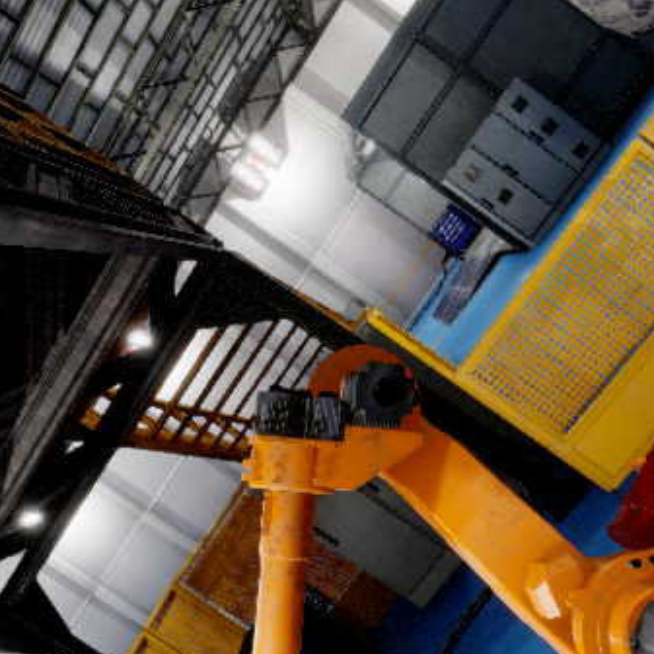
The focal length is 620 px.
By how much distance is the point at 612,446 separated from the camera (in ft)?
15.3

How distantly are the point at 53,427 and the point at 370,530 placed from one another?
3.69m

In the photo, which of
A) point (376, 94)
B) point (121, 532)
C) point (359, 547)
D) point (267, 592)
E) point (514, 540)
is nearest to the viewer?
point (267, 592)

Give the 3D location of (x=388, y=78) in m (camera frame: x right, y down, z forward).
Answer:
(1.14, -4.64, 12.86)

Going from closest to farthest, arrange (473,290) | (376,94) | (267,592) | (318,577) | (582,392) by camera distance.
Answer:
(267,592)
(582,392)
(318,577)
(376,94)
(473,290)

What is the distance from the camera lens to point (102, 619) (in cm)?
2428

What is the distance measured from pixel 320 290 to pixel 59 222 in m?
20.9

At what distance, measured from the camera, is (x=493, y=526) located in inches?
82.0

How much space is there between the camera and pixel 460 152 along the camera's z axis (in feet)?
42.5

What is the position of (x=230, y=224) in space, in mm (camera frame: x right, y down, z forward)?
(-3482, -3465, 22854)

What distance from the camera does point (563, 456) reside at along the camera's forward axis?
4667mm

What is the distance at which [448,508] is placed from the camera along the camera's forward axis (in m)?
2.10

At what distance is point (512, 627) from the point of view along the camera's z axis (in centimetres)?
454

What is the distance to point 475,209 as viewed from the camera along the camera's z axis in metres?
13.0

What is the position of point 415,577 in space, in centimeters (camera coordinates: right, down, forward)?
(90, 256, 606)

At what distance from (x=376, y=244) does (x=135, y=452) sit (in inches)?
476

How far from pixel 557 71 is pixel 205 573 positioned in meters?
11.2

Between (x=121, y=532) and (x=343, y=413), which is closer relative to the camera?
(x=343, y=413)

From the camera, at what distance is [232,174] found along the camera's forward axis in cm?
2161

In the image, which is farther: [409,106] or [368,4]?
[368,4]

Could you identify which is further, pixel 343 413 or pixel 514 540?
pixel 514 540

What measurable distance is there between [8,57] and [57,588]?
2136cm

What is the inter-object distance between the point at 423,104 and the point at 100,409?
16.8 metres
